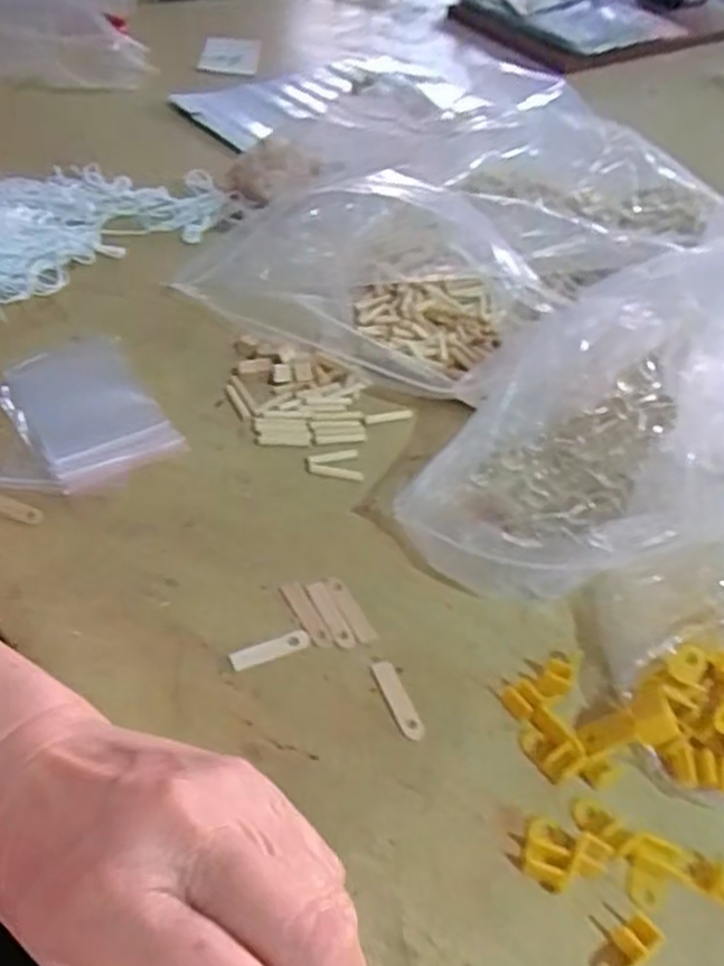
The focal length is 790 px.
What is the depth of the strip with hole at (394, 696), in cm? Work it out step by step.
Endpoints: (378, 661), (418, 741)
Actual size ≈ 4.1 cm
Apparent size = √((418 − 378)² + (741 − 661)²) = 89 px
Depth = focal length × actual size / apparent size = 790 × 4.1 / 89 = 36.4 cm
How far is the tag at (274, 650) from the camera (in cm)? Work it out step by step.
Endpoints: (230, 665), (310, 636)
Actual size ≈ 3.9 cm
Apparent size = √((310 − 230)² + (665 − 636)²) = 85 px
Depth = focal length × actual size / apparent size = 790 × 3.9 / 85 = 36.2 cm
